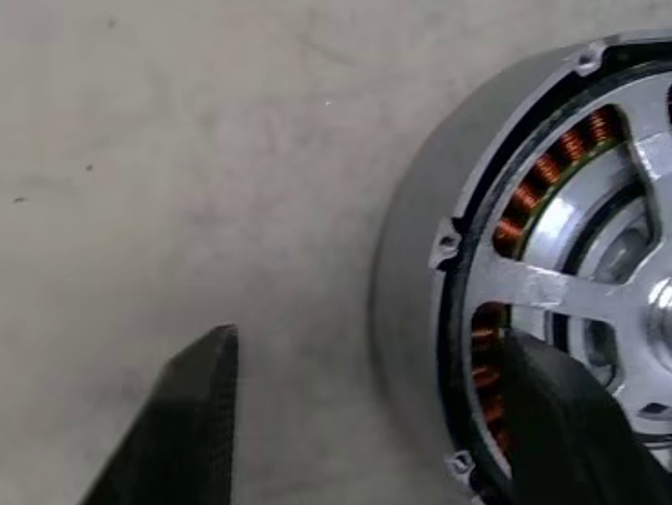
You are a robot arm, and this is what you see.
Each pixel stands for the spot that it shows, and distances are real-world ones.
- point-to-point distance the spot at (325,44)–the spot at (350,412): 5.7 cm
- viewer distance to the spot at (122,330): 10.3 cm
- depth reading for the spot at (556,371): 8.4 cm
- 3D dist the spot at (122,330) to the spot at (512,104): 6.3 cm
